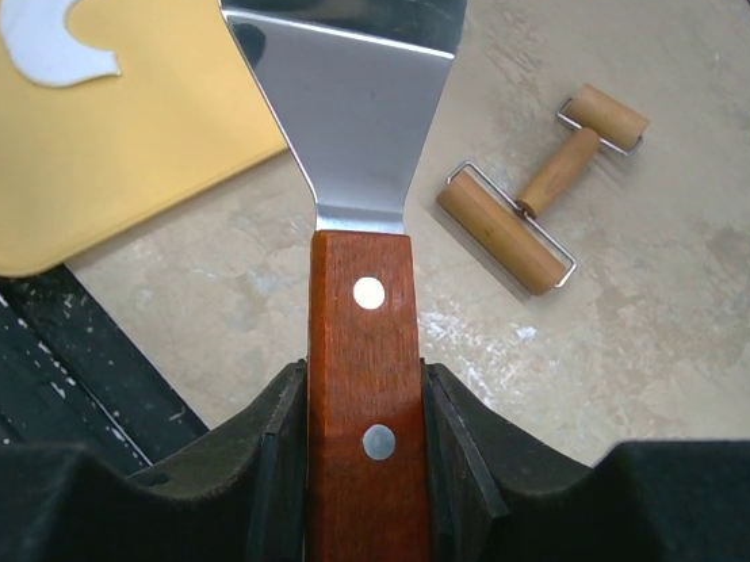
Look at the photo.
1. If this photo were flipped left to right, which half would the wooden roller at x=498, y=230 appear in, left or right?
left
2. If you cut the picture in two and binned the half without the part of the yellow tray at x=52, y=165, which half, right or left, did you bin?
right
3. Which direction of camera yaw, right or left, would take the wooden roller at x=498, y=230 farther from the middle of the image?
left
